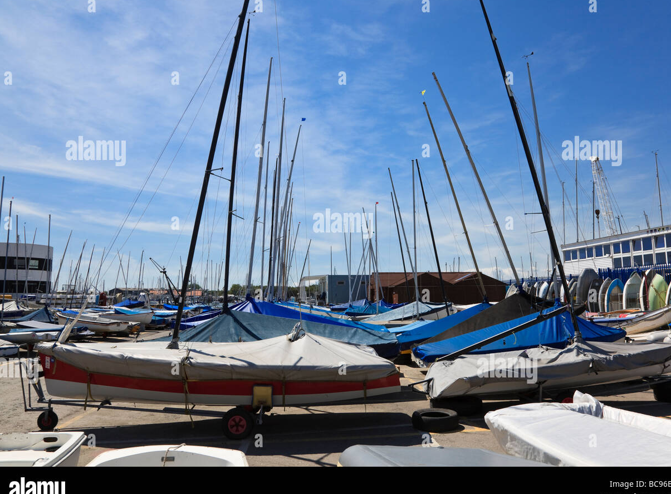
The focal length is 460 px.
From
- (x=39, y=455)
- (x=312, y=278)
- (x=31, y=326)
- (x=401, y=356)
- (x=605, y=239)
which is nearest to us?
(x=39, y=455)

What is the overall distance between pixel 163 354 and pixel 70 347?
5.83 feet

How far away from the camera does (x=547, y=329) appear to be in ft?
41.9

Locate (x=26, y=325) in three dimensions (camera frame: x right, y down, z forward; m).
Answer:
(-15.60, 3.99, 23.47)

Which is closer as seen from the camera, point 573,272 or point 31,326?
point 31,326

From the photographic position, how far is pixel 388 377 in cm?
934

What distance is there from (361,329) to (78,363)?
9.17 metres

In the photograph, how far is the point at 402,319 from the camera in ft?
84.0

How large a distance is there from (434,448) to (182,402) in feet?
19.0

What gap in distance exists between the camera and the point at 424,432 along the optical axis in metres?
8.87

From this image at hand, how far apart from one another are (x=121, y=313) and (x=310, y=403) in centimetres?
3069

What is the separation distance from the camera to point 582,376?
1008cm

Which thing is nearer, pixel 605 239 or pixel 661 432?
pixel 661 432

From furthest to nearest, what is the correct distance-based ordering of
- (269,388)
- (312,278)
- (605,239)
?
(312,278) > (605,239) > (269,388)

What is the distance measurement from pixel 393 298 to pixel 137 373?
51.9 metres

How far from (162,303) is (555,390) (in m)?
62.7

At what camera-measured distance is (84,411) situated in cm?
1087

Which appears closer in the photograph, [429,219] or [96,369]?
[96,369]

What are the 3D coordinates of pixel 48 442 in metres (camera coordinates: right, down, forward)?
(-3.44, 2.35, 5.56)

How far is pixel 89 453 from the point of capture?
7711 mm

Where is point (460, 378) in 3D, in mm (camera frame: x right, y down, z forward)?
(2608, 2742, 9511)

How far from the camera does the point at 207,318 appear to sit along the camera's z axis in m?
21.5

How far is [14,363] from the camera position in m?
18.0
